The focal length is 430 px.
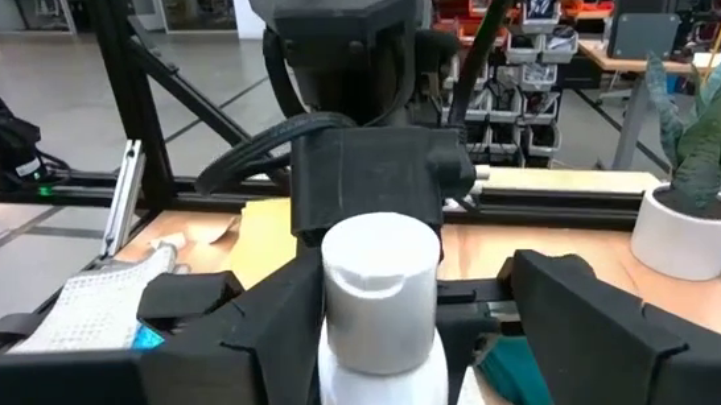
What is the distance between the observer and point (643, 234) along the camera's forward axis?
470mm

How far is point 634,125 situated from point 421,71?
8.205 feet

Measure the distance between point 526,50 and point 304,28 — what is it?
202.8cm

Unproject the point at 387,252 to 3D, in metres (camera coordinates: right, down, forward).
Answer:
(0.006, 0.011, 0.096)

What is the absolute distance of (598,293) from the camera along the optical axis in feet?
0.253

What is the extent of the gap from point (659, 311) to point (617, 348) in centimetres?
1.2

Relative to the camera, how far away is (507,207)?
22.37 inches

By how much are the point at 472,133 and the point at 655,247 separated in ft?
5.875

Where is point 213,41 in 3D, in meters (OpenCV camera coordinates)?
(-1.947, -2.139, 5.700)

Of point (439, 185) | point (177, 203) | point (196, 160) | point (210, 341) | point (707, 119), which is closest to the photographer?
point (210, 341)

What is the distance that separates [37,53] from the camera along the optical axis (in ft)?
17.916

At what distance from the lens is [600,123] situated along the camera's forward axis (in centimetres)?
327.2

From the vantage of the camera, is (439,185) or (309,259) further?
(439,185)

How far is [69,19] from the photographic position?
16.966ft

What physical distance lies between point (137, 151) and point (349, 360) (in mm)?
564

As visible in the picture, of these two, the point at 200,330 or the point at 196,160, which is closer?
the point at 200,330

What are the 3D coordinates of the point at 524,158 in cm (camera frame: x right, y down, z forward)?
(85.2, -22.6, 216.6)

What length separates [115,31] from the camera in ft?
1.661

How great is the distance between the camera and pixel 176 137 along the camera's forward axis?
318.2 centimetres

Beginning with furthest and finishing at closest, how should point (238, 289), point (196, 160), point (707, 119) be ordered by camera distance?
point (196, 160)
point (707, 119)
point (238, 289)

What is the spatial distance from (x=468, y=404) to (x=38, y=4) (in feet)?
21.631

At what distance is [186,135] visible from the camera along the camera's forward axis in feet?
10.643

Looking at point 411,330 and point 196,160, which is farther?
point 196,160
